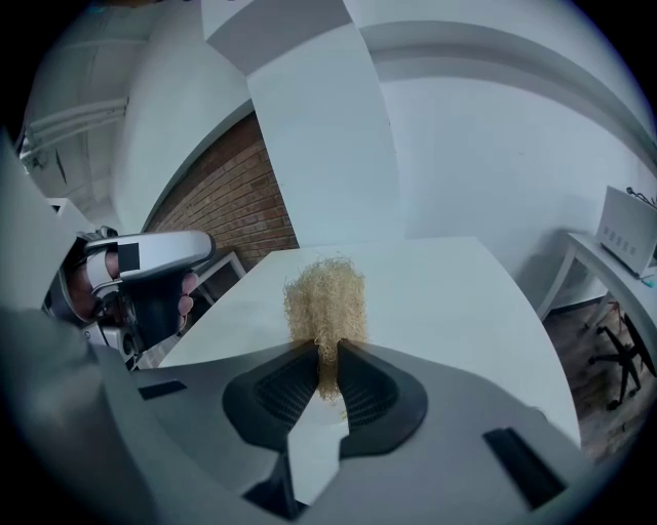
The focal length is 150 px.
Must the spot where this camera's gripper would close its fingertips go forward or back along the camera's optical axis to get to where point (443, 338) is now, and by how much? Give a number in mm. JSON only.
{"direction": "forward", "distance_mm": 88}

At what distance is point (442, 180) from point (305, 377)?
2.216ft

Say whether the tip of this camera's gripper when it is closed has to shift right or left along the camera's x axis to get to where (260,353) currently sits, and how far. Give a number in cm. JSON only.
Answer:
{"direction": "left", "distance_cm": 3.3}

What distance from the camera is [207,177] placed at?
2.499 ft

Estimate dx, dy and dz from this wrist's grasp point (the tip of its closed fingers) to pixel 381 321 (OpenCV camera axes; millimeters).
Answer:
(99, 47, 153)

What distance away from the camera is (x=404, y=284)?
0.32 m

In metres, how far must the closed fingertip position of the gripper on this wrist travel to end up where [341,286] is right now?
0.04

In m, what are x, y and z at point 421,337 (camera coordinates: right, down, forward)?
(0.144, 0.114, 0.211)

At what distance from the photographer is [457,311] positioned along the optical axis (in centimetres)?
22.2

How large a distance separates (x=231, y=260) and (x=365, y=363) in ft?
3.91

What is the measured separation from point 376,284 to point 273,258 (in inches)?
16.50

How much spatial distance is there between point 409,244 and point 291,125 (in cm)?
50.7

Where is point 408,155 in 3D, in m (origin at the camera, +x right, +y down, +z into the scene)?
(0.277, -0.386, 0.447)

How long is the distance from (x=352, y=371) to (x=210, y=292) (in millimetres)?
1927

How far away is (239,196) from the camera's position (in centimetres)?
77.5

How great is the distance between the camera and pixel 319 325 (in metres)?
0.10

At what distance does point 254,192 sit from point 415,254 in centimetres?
80.2

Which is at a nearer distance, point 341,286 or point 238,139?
point 341,286

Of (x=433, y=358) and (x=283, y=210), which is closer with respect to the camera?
(x=433, y=358)

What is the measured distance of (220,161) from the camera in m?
0.68

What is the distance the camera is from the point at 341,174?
1.357 ft

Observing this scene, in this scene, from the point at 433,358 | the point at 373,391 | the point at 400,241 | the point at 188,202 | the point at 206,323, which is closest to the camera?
the point at 373,391

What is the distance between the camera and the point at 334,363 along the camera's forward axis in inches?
3.93

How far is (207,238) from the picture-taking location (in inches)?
3.95

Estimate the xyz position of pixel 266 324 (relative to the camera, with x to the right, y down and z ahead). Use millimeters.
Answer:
(-138, 131, 317)

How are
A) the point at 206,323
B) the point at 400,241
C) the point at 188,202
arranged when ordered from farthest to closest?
1. the point at 188,202
2. the point at 400,241
3. the point at 206,323
